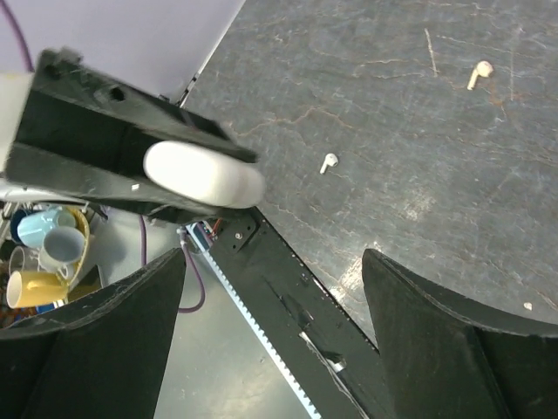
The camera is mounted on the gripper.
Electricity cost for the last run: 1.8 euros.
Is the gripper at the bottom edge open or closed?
The gripper at the bottom edge is open.
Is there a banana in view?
No, there isn't.
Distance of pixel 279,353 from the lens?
47.5 cm
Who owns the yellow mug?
I can't tell from the photo who owns it.
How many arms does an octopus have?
An octopus has eight arms.
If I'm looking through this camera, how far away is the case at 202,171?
14.3 cm
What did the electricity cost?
The electricity for the last run cost 1.8 euros.
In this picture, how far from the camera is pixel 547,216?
33.3 cm
